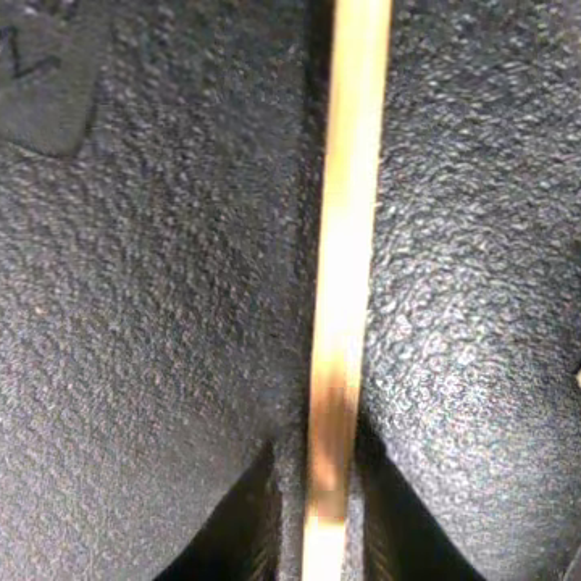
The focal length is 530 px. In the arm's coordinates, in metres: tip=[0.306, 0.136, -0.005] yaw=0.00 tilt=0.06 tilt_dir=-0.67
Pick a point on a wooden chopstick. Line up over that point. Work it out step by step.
Wooden chopstick: pixel (342, 242)
Where the gripper would land: (312, 481)
Offset right in the image ≈ 0.004 m
Offset up in the image ≈ 0.047 m
Image right, in the arm's axes = (cos(yaw), sin(yaw)) = (cos(0.00), sin(0.00)) = (1.000, 0.000)
Image up, in the arm's axes = (-sin(yaw), cos(yaw)) = (0.000, 1.000)
Move = offset right × image right + offset up × image up = 0.004 × (1.000, 0.000) + 0.047 × (0.000, 1.000) = (0.004, 0.047) m
New position = tip + move = (0.306, 0.136) + (0.004, 0.047) = (0.310, 0.183) m
Distance to move = √(0.004² + 0.047²) = 0.047 m
Lined up to begin with (within 0.02 m)? 0.047 ≥ 0.02, so no
